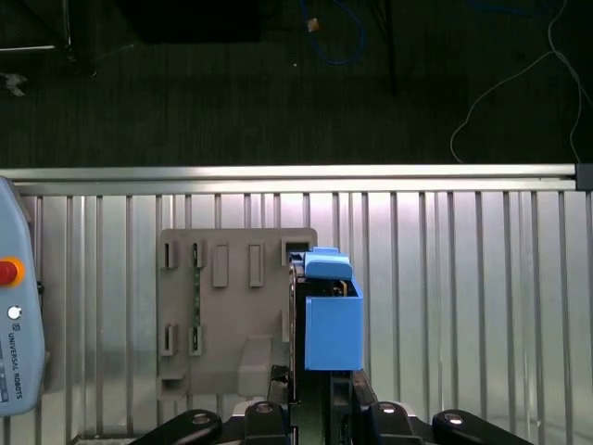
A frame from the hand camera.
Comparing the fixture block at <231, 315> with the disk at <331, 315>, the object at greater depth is the fixture block.
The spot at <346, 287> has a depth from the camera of 13 cm.
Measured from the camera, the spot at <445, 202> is 50 cm away.
